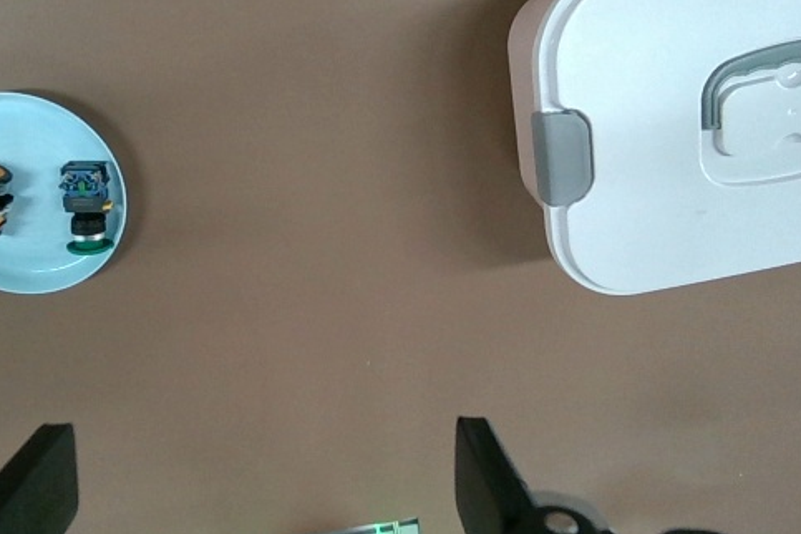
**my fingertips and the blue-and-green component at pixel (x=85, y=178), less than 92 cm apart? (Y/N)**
Y

